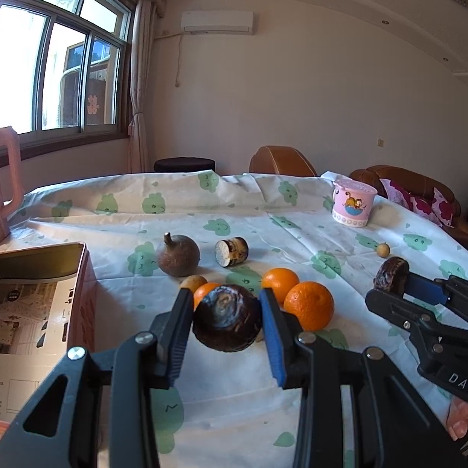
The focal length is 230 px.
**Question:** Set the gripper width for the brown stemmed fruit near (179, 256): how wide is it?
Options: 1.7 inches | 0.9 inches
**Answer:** 1.7 inches

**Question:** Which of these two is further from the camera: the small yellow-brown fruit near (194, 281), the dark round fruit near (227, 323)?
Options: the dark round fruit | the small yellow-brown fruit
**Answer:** the small yellow-brown fruit

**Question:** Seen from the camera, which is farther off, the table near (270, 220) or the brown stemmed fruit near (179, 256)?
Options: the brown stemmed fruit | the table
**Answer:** the table

